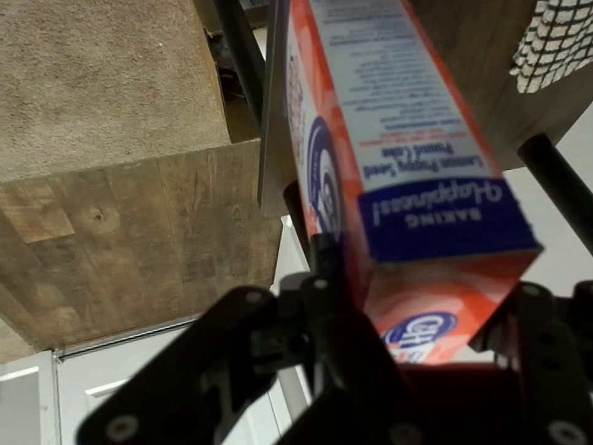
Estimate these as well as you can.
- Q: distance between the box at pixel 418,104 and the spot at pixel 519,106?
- Roughly 28.1 cm in a straight line.
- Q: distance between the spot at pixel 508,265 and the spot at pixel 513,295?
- Roughly 2.2 cm in a straight line.
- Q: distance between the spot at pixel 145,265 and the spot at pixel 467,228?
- Roughly 184.9 cm in a straight line.
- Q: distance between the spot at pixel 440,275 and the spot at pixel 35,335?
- Roughly 230.7 cm in a straight line.
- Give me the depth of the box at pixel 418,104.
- About 12.7 cm.
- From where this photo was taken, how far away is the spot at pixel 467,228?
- The spot at pixel 467,228 sits about 10.4 cm away.
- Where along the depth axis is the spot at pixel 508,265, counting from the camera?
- 10.5 cm or so.
